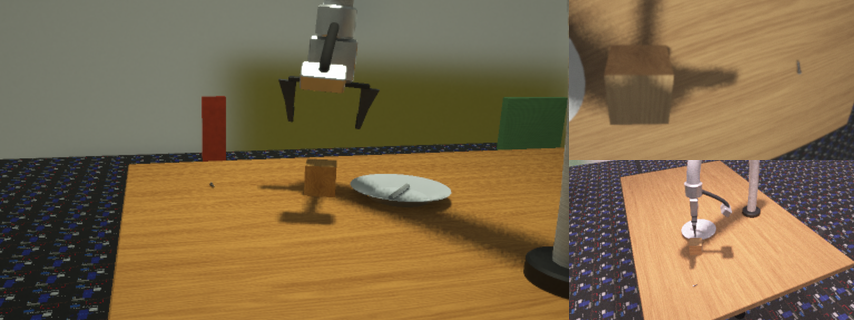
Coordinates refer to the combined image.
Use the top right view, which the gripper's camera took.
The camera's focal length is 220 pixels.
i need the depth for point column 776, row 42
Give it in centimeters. About 21.8 centimeters from the camera.
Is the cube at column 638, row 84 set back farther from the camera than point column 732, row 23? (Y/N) N
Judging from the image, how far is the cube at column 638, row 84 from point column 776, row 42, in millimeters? 141 millimeters or so.
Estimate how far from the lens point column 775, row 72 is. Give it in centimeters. Close to 24.0 centimeters.
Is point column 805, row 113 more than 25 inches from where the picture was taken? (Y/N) N
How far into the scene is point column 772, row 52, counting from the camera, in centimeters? I'd estimate 22.3 centimeters.
